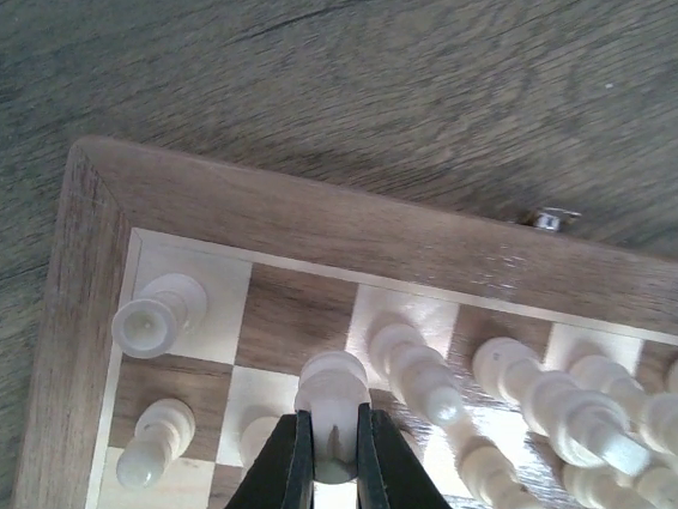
> what is distance of the point at x=4, y=210 to the camera
Use mm. Say it as you would aloud.
One hundred forty-six millimetres.
> I need to know which of the point at x=492, y=442 and the point at x=657, y=398 is farther from the camera.
The point at x=492, y=442.
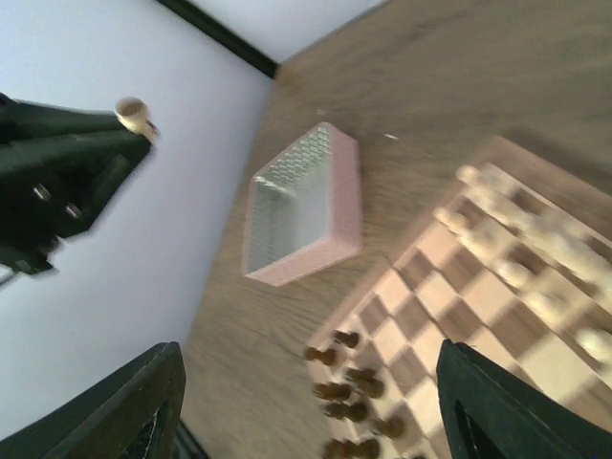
> what is distance of the point at x=196, y=69 to the camera
Use mm. Say it as you would aloud.
Seven hundred sixty-four millimetres.
> I need to know which of the point at x=251, y=404 and the point at x=67, y=16 is farther from the camera.
The point at x=67, y=16.
